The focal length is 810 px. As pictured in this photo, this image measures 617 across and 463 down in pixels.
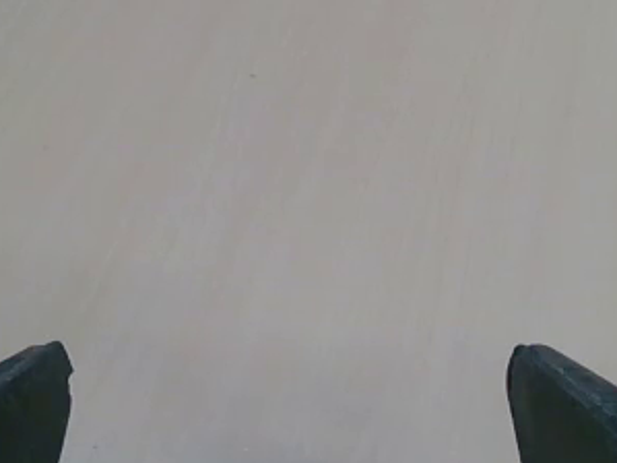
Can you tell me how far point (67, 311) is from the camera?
242 millimetres

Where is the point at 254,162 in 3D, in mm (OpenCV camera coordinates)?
(-18, -23, 270)

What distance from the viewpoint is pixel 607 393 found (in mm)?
112

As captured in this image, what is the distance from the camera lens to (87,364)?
0.760 feet

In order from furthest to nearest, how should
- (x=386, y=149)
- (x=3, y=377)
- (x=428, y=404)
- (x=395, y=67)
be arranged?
(x=395, y=67) → (x=386, y=149) → (x=428, y=404) → (x=3, y=377)

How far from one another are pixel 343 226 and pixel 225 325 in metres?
0.049

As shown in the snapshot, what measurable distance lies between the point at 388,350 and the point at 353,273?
2.7 cm

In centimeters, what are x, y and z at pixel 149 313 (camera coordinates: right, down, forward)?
(-4.7, 2.4, 24.0)

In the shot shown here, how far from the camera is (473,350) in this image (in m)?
0.227

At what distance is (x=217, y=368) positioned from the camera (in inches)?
8.99

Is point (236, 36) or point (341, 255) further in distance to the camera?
point (236, 36)

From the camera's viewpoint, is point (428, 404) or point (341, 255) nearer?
point (428, 404)

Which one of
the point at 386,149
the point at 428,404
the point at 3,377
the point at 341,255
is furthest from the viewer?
the point at 386,149

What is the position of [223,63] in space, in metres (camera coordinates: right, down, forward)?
(-0.031, -0.061, 0.297)

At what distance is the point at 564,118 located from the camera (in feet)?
0.897

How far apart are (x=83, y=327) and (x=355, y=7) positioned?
15.8 centimetres

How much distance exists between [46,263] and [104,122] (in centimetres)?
5.8

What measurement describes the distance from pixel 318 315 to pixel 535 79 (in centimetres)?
11.9

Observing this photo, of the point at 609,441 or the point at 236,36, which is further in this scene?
the point at 236,36

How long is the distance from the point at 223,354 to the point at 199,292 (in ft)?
0.074

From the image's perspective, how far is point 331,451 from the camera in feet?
0.699

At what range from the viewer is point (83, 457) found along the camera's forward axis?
8.50 inches

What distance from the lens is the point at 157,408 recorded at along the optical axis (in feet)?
0.731
